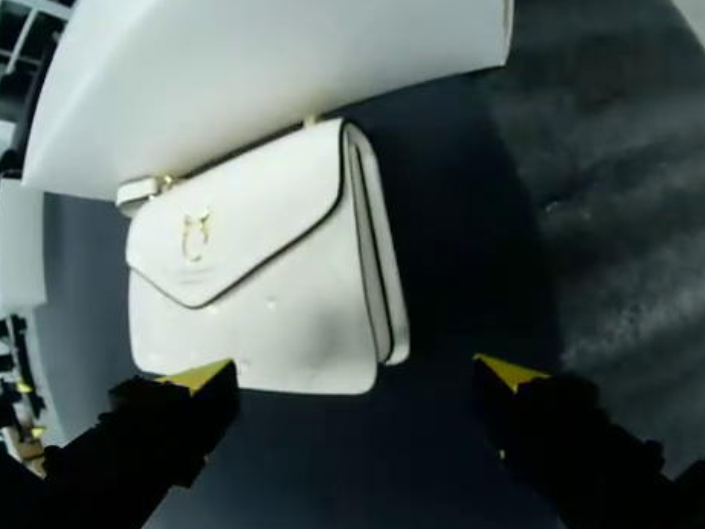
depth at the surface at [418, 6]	12 cm
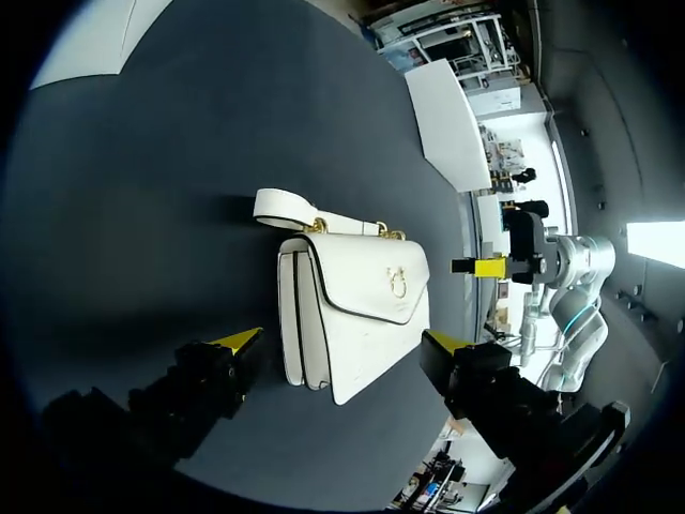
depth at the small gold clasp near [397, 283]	23 cm
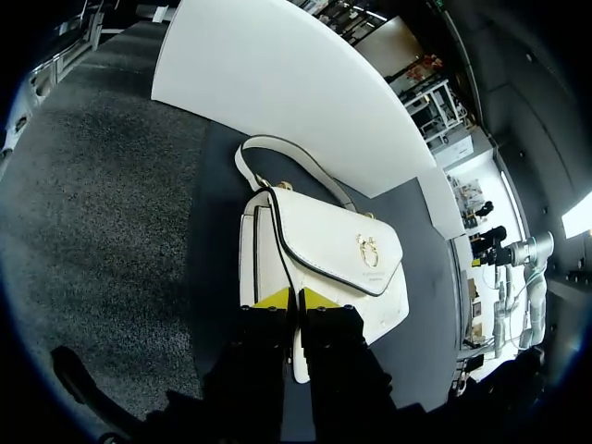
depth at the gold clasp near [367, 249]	16 cm
